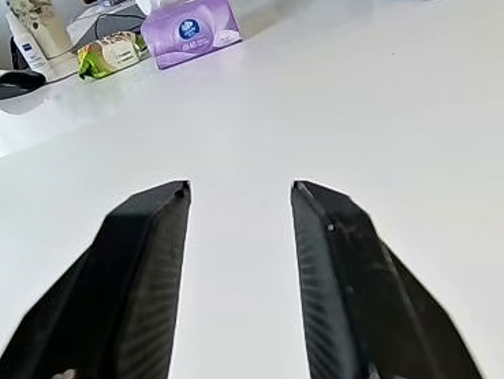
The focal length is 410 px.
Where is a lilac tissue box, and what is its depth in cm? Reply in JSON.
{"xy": [193, 28], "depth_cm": 57.4}
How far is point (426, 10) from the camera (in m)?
0.466
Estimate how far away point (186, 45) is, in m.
0.583
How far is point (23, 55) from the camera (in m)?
0.881
